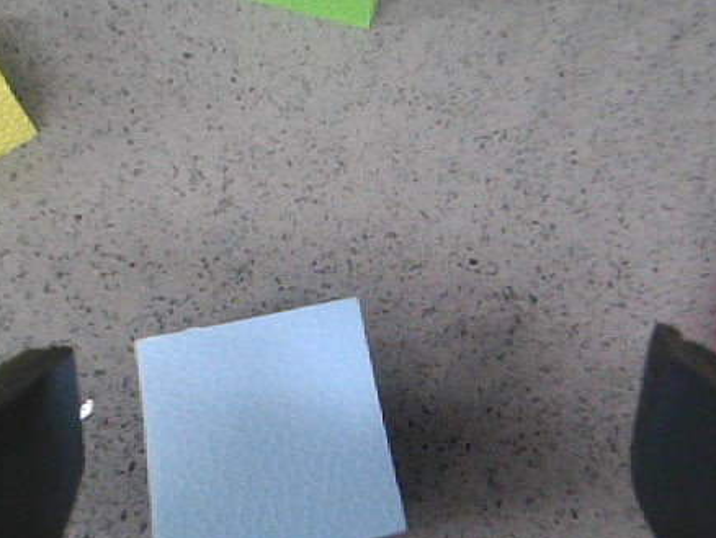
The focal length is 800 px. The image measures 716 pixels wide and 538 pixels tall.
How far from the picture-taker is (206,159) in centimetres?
29.8

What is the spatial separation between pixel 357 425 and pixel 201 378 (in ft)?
0.137

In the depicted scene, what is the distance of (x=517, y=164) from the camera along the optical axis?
30.4 centimetres

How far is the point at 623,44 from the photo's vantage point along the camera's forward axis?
0.326 meters

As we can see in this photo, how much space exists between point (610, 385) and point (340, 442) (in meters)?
0.114

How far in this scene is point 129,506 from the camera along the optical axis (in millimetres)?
257

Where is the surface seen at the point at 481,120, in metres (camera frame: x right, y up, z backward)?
(0.048, 0.058, -0.310)

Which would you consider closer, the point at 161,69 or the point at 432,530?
the point at 432,530

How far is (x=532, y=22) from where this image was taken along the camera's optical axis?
1.076 feet

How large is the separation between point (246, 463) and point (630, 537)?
0.131 metres

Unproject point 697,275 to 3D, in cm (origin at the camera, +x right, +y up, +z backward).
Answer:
(12.2, -0.2, -29.1)

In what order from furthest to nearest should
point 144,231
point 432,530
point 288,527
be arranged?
1. point 144,231
2. point 432,530
3. point 288,527

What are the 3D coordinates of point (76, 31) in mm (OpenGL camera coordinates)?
(-112, 94, -315)

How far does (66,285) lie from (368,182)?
11.3cm

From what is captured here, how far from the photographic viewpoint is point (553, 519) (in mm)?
261

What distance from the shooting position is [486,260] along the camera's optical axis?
0.949 ft

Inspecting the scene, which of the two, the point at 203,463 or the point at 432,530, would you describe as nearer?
the point at 203,463

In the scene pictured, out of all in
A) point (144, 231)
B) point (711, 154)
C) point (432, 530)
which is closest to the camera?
point (432, 530)

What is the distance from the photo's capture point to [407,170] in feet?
0.986

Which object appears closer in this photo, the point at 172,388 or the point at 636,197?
the point at 172,388

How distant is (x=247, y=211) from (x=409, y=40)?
10.0 cm

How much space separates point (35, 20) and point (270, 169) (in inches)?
4.55

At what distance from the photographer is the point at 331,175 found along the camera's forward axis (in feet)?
0.978
